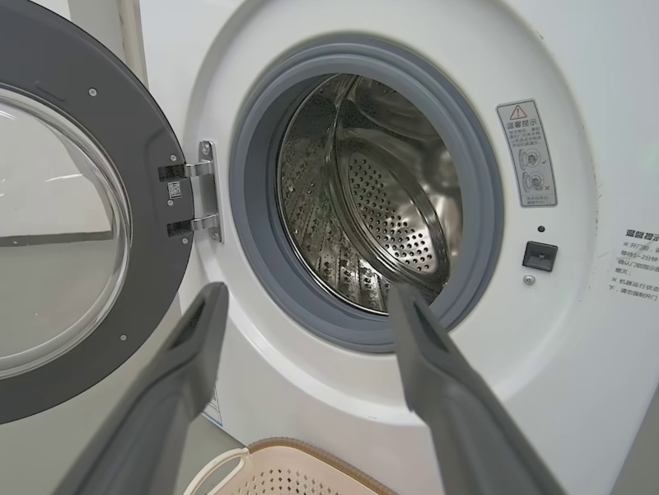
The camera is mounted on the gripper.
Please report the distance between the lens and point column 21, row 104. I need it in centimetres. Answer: 38.3
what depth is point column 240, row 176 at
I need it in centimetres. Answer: 52.6
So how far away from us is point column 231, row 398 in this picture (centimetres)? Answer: 66.8
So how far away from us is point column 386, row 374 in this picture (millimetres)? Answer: 479
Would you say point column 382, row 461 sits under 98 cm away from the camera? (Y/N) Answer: Y
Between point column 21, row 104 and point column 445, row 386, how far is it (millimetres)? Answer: 485
